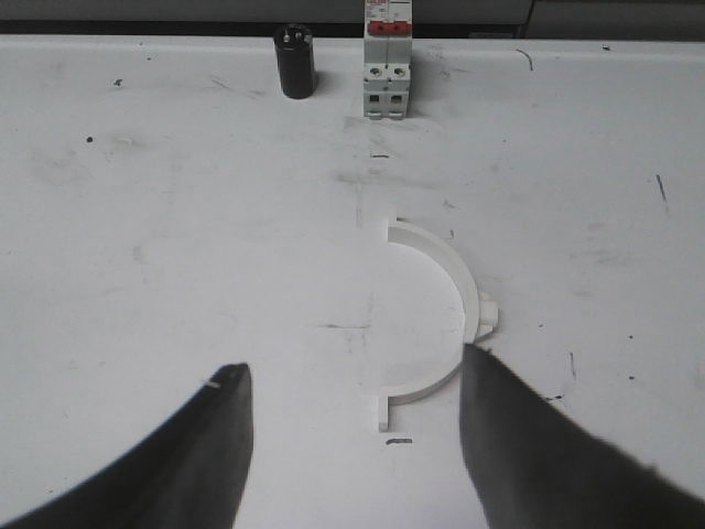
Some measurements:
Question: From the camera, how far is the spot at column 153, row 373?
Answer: about 34.3cm

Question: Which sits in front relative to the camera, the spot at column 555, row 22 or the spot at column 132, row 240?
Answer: the spot at column 132, row 240

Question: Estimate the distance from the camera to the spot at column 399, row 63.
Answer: about 41.4cm

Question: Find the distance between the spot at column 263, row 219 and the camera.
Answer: about 39.9cm

